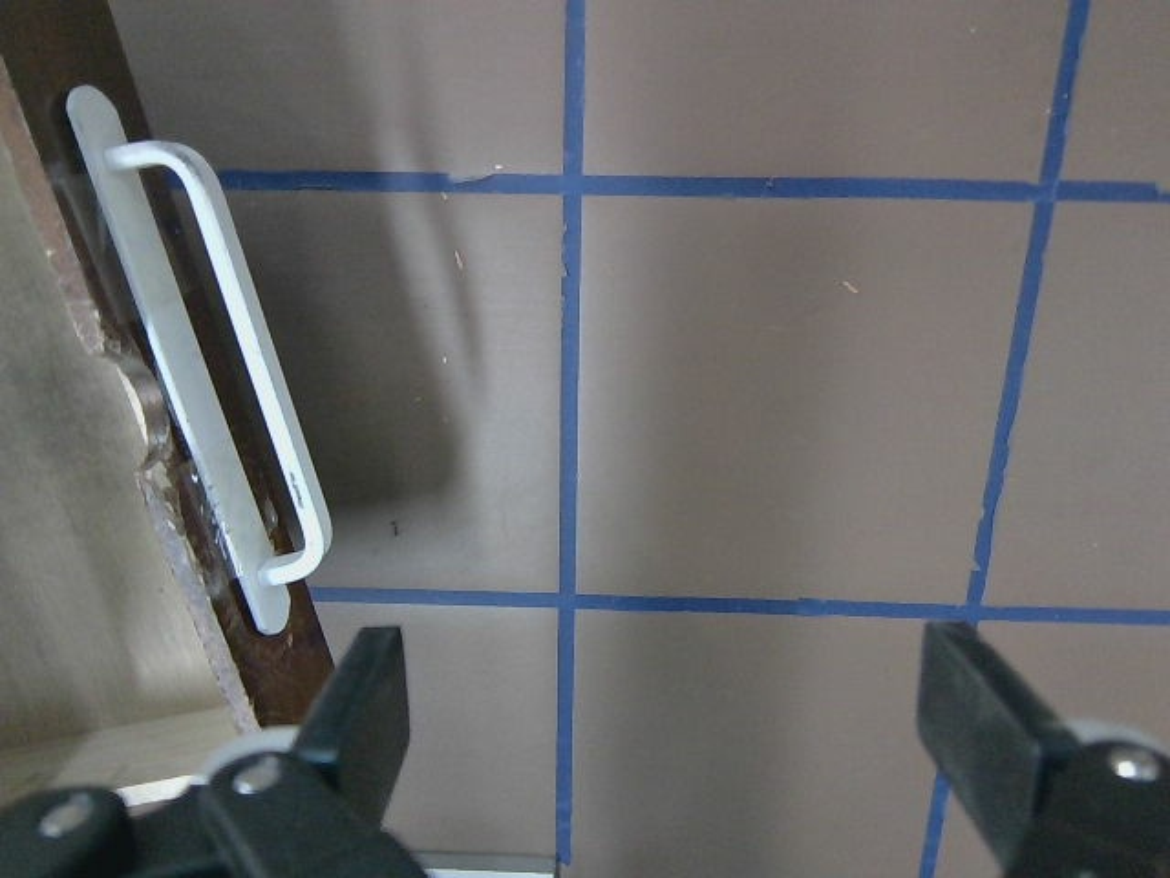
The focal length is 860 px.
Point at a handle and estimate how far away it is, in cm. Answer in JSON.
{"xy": [112, 160], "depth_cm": 28.7}
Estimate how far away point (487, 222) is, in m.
0.44
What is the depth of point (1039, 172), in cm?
42.2
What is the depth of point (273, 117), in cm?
42.9
